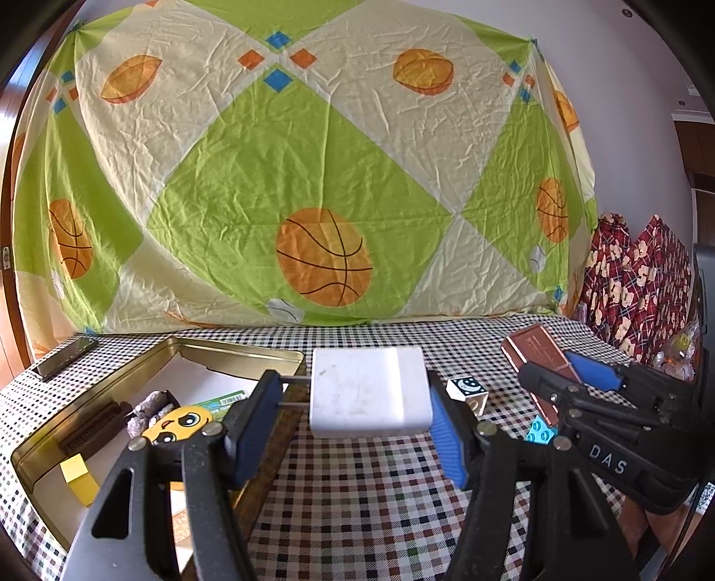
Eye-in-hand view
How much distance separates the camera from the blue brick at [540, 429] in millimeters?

188

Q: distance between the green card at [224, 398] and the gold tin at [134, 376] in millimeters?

130

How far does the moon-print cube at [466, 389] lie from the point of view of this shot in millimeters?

253

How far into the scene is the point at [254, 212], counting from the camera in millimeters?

380

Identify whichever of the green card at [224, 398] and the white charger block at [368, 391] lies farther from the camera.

green card

